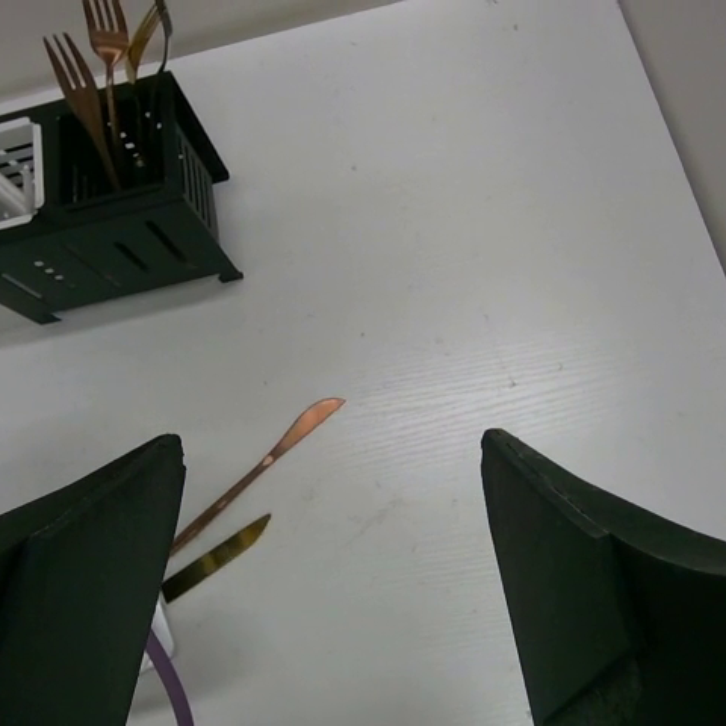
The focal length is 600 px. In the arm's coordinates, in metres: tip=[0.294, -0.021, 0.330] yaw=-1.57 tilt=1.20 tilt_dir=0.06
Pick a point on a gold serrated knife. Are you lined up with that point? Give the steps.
Gold serrated knife: at (217, 558)
Where the gripper would land if lowered straight down: (404, 526)
Offset right in the image: about -0.142 m
Offset up in the image: about -0.022 m
Image right, in the arm's axes = (cos(yaw), sin(yaw)) = (cos(-1.57), sin(-1.57)) = (0.001, -1.000)
Image up, in the arm's axes = (-sin(yaw), cos(yaw)) = (1.000, 0.001)
Move = offset right * image right + offset up * image up = -0.142 * (0.001, -1.000) + (-0.022) * (1.000, 0.001) = (-0.022, 0.142) m
Goal = tip + move = (0.294, -0.021) + (-0.022, 0.142) = (0.272, 0.121) m
Distance to move = sqrt((-0.022)^2 + 0.142^2) = 0.144 m
Lined up (within 0.02 m)? 0.144 >= 0.02, so no
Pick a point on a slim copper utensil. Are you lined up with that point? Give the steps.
Slim copper utensil: at (71, 71)
Where the gripper would land if lowered straight down: (404, 526)
Offset right in the image: about -0.203 m
Offset up in the image: about 0.284 m
Image right, in the arm's axes = (cos(yaw), sin(yaw)) = (cos(-1.57), sin(-1.57)) = (0.001, -1.000)
Image up, in the arm's axes = (-sin(yaw), cos(yaw)) = (1.000, 0.001)
Move = offset right * image right + offset up * image up = -0.203 * (0.001, -1.000) + 0.284 * (1.000, 0.001) = (0.284, 0.203) m
Goal = tip + move = (0.294, -0.021) + (0.284, 0.203) = (0.578, 0.182) m
Distance to move = sqrt(0.284^2 + 0.203^2) = 0.349 m
Lined up (within 0.02 m)? 0.349 >= 0.02, so no
